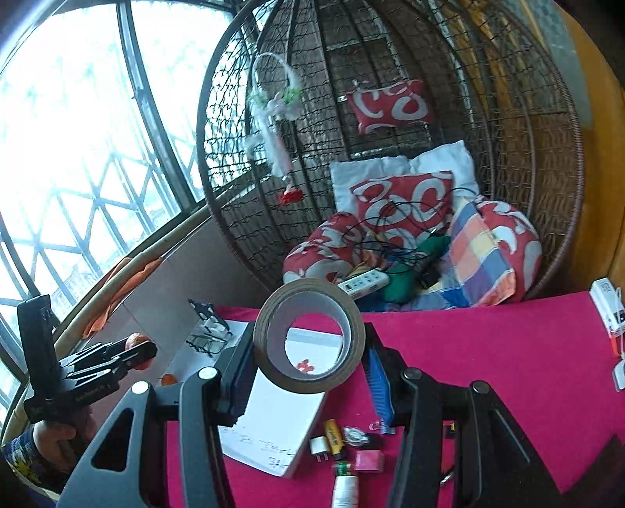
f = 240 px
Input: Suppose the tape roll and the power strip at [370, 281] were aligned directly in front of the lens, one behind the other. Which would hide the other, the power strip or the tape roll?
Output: the tape roll
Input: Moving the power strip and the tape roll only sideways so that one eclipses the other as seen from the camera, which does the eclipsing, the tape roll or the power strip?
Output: the tape roll
